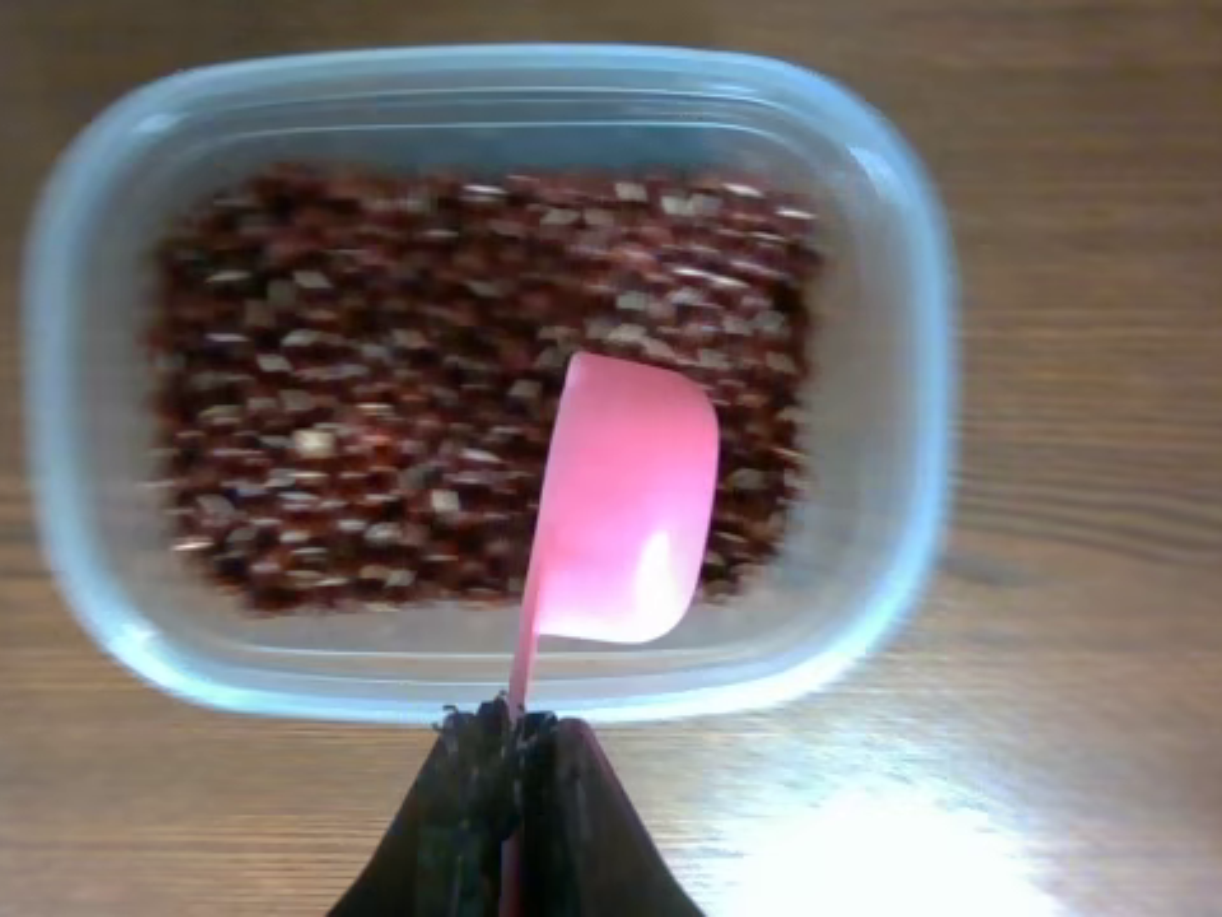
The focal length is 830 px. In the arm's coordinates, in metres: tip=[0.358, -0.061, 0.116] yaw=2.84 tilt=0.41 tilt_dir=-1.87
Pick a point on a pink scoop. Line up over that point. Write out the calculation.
Pink scoop: at (614, 497)
Where the gripper would land: (533, 612)
Error right in the image ≈ 0.011 m
Error up in the image ≈ 0.029 m
Image right, in the arm's axes = (cos(yaw), sin(yaw)) = (cos(2.84), sin(2.84)) = (-0.955, 0.297)
Image up, in the arm's axes = (-sin(yaw), cos(yaw)) = (-0.297, -0.955)
Move = error right * image right + error up * image up = 0.011 * (-0.955, 0.297) + 0.029 * (-0.297, -0.955) = (-0.019, -0.024) m
New position = tip + move = (0.358, -0.061) + (-0.019, -0.024) = (0.339, -0.085) m
Length of the move = sqrt((-0.019)^2 + (-0.024)^2) = 0.031 m
Already lined up (within 0.02 m)? 0.031 >= 0.02, so no
